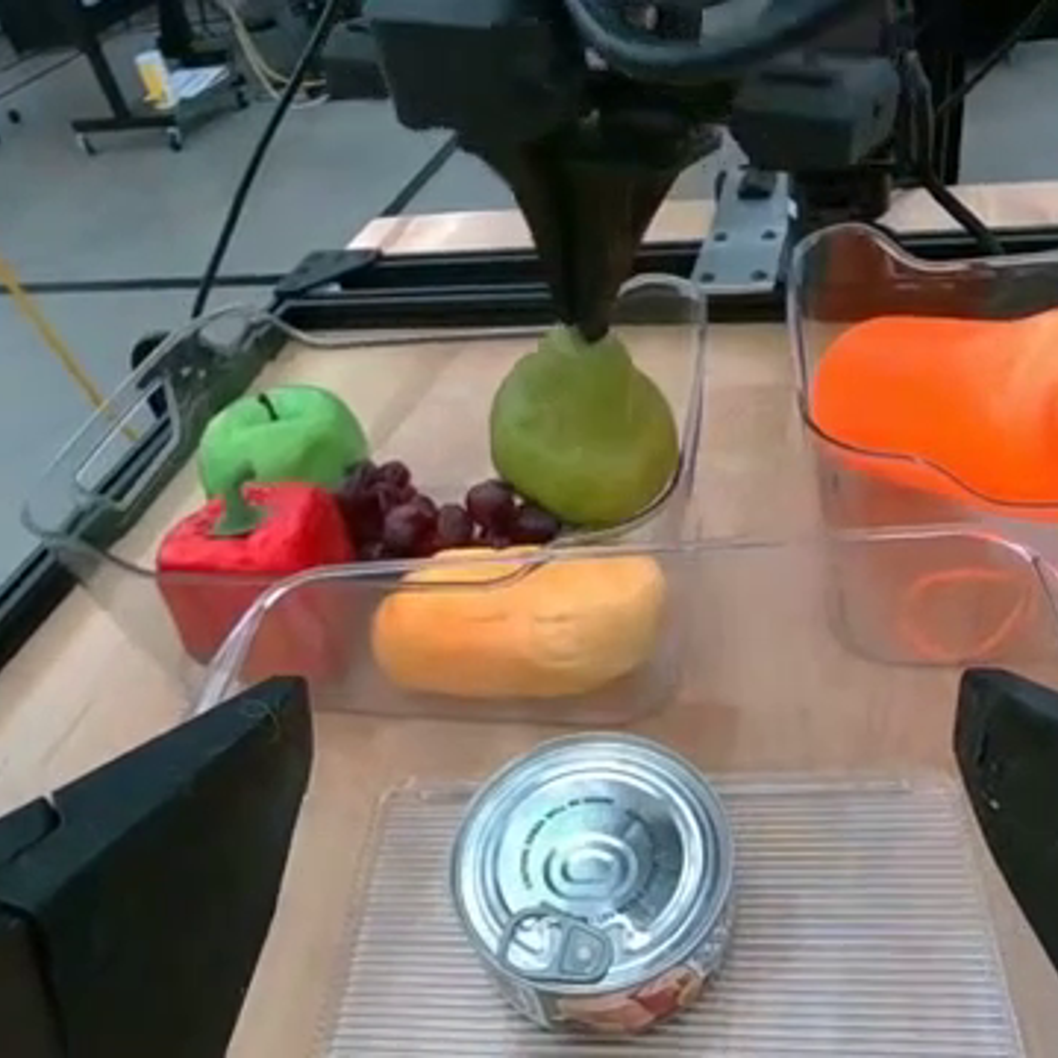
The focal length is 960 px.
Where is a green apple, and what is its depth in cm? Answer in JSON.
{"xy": [286, 430], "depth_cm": 41.6}
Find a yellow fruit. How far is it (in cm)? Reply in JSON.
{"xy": [542, 633], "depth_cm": 34.5}
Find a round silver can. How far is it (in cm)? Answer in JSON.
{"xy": [592, 847], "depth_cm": 29.1}
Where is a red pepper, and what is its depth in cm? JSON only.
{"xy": [265, 530], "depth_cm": 36.7}
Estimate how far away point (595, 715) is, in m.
0.369
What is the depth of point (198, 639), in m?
0.391
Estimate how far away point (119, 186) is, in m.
3.806
